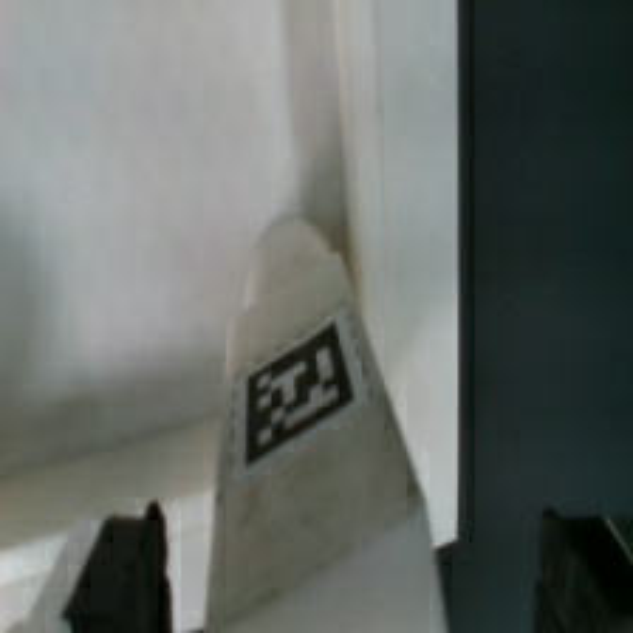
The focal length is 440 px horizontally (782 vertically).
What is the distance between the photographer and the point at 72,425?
15.0 centimetres

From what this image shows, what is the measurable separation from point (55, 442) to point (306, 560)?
12.5 cm

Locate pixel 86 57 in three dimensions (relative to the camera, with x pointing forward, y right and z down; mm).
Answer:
(128, -67, -41)

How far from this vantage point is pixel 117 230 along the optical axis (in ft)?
0.455

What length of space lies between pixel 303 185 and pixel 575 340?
0.111 m

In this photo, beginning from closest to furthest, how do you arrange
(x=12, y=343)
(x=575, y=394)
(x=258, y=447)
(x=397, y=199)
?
1. (x=258, y=447)
2. (x=397, y=199)
3. (x=12, y=343)
4. (x=575, y=394)

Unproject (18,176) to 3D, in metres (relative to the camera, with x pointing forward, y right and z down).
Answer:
(0.132, -0.089, -0.022)

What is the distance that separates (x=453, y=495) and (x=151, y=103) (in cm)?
11.6

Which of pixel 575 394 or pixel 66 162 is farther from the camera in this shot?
pixel 575 394

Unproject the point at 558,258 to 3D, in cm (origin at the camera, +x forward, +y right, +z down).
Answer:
(16.3, 8.6, -1.1)

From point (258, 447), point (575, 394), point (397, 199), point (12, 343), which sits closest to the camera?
point (258, 447)

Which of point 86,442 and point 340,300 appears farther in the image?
point 86,442

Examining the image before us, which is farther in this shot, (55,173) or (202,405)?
(202,405)

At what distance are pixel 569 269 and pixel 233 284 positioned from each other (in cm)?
12.2

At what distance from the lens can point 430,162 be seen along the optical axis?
11.9 centimetres

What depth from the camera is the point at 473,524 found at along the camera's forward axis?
183 millimetres

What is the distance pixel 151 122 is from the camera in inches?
5.25

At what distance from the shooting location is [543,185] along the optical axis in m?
0.157

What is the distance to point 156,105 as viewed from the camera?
133 millimetres

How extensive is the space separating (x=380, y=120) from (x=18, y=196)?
0.352 feet

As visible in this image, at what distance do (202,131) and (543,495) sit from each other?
0.511 feet

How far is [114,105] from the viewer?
13.1 centimetres

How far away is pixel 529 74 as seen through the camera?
148mm
